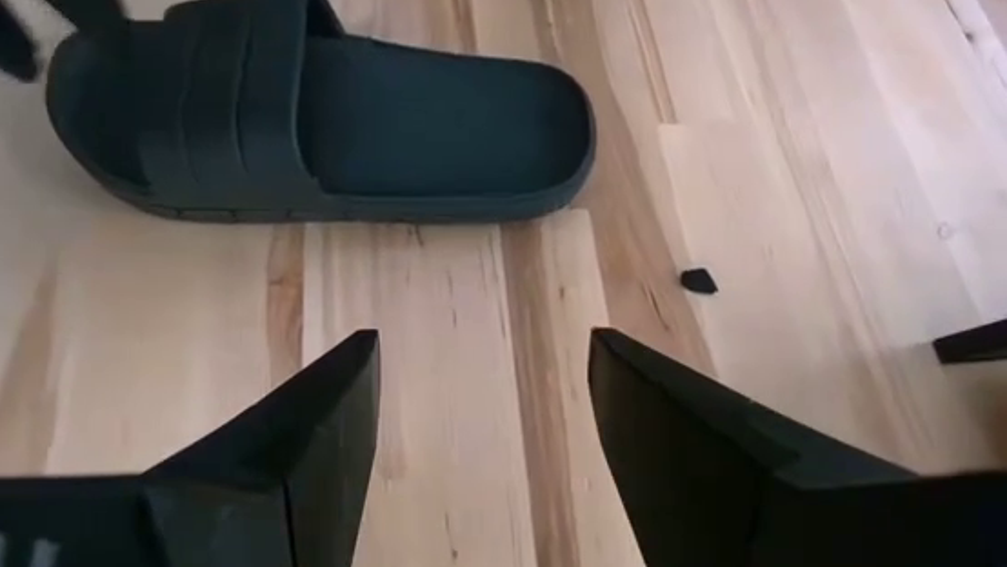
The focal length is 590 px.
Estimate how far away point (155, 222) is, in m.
0.259
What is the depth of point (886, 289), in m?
0.275
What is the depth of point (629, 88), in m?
0.309
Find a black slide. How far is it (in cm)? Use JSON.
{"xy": [240, 115], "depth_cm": 21.7}
